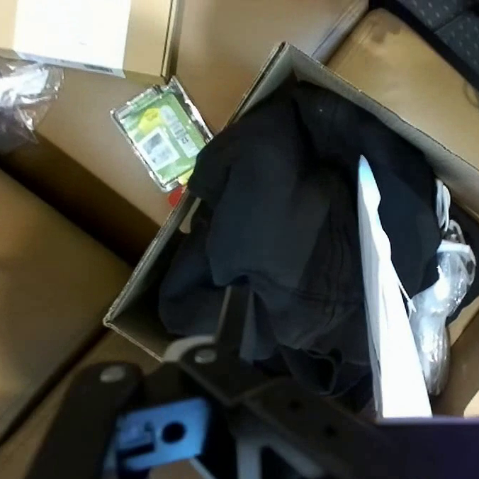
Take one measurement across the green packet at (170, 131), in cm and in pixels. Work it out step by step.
Real size ≈ 8.6 cm
Opposite edges: (137, 154), (192, 118)
Size in the image = √((192 − 137)² + (154 − 118)²) = 66 px
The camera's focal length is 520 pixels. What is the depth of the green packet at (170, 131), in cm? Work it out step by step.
Distance from the camera = focal length × real size / size in the image = 520 × 8.6 / 66 = 67.8 cm
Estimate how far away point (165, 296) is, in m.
0.499
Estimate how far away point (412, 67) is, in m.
0.732
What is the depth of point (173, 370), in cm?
11.8
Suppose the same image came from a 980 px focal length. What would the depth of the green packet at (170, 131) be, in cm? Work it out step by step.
Distance from the camera = focal length × real size / size in the image = 980 × 8.6 / 66 = 127.7 cm
